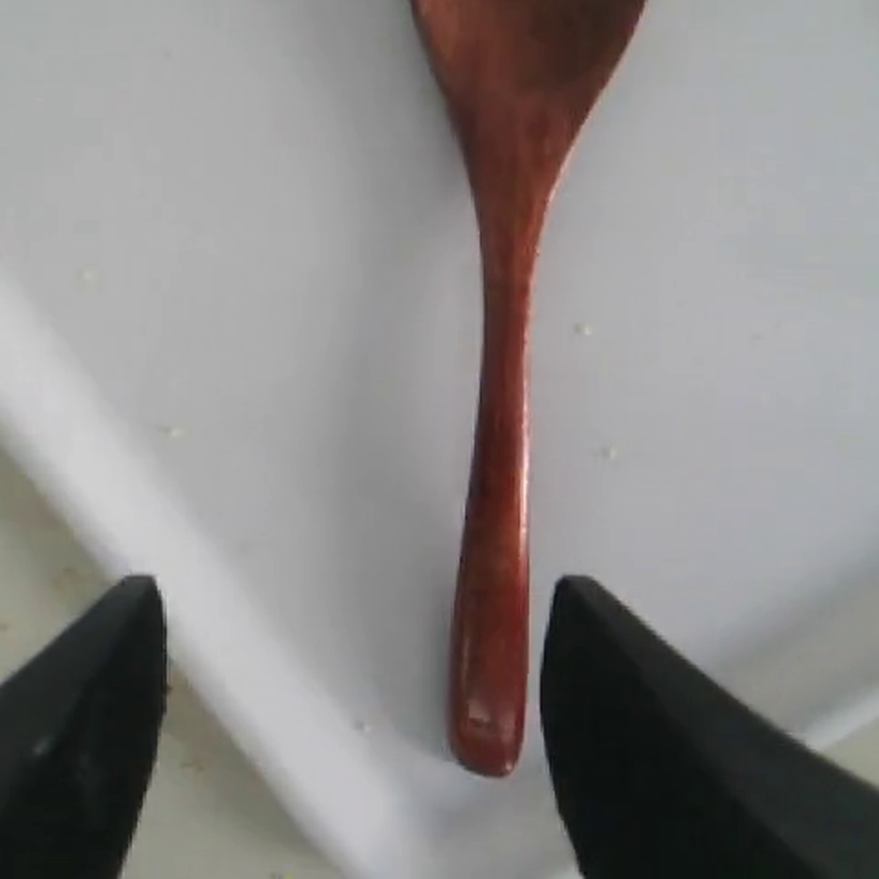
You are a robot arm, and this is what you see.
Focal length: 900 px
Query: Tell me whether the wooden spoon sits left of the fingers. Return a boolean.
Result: False
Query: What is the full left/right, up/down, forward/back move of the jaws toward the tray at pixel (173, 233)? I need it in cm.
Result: 3.5 cm to the left; 4.1 cm up; 7.4 cm forward.
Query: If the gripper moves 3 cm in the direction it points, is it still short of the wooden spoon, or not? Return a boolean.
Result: True
